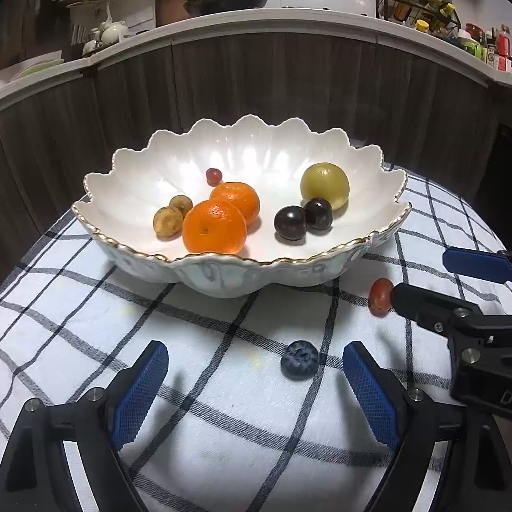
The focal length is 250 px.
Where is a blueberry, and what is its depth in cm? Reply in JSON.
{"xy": [299, 359], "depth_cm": 12.6}
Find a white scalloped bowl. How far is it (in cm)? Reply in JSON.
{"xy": [323, 266], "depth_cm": 11.4}
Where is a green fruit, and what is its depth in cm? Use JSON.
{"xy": [324, 186], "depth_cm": 20.1}
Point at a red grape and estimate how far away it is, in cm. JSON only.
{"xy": [379, 297], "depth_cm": 15.4}
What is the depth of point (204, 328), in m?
0.156
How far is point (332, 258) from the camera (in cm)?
10.6
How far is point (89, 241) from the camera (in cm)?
21.9
